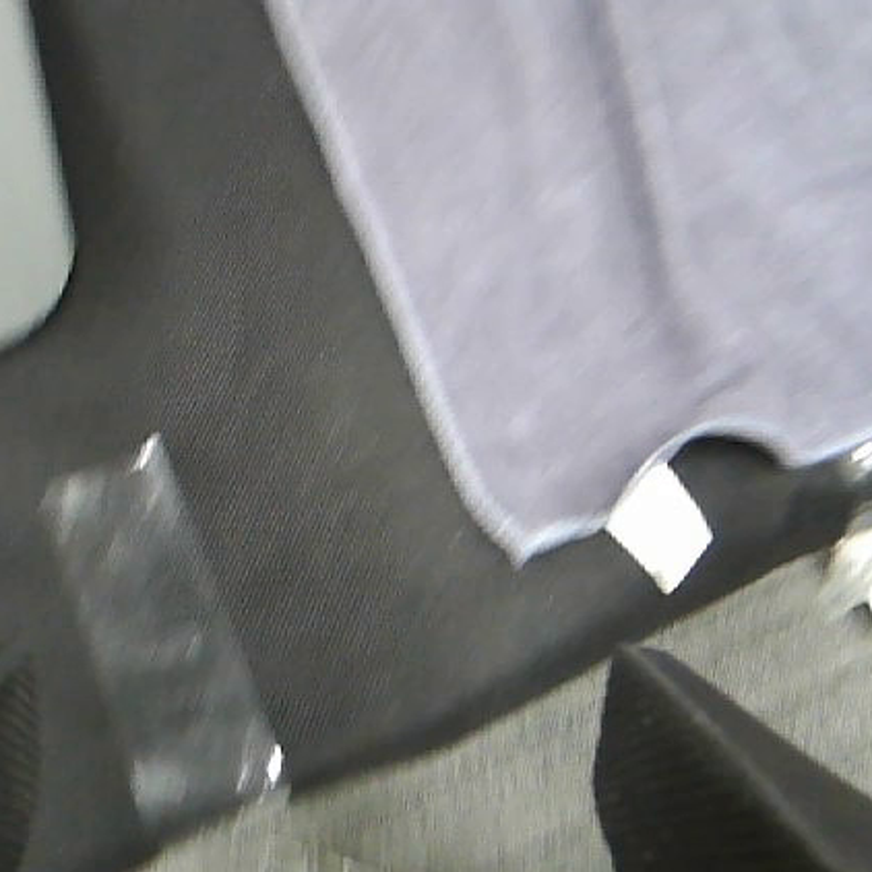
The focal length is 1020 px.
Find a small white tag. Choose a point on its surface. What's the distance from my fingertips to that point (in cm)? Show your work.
Where the fingertips would meet: at (322, 718), depth: about 12.1 cm
Small white tag: at (660, 525), depth: about 37.4 cm
Ahead = object depth - fingertip depth = 37.4 - 12.1 = 25.3 cm
Right of the fingertips: about 12.3 cm
Down from the fingertips: about -0.4 cm
Straight-line distance = sqrt(ahead^2 + right^2 + down^2) = sqrt(25.3^2 + 12.3^2 + (-0.4)^2) = 28.1 cm
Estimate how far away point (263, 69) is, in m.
0.463
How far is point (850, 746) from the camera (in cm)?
117.3
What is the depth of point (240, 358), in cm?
39.8
